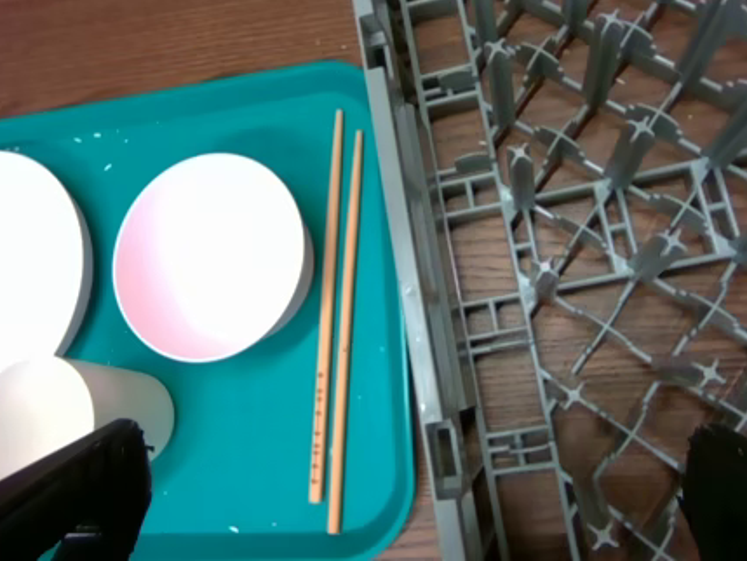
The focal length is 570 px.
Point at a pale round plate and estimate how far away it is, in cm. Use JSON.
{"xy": [213, 250], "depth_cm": 36.1}
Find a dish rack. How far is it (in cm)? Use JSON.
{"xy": [672, 105], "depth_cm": 32.9}
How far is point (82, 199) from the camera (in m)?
0.40
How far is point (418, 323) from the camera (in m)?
0.23
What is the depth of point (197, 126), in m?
0.40
